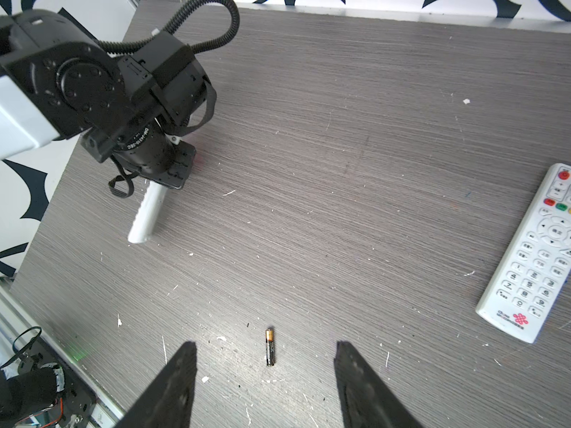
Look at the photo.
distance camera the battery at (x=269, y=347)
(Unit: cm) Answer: 33.0 centimeters
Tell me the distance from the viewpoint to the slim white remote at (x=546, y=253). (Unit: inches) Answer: 10.7 inches
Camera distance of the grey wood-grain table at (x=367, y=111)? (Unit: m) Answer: 0.373 meters
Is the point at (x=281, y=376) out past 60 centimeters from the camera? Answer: No
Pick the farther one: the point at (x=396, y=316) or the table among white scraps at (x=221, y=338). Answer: The table among white scraps at (x=221, y=338)
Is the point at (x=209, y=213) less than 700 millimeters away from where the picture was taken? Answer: Yes
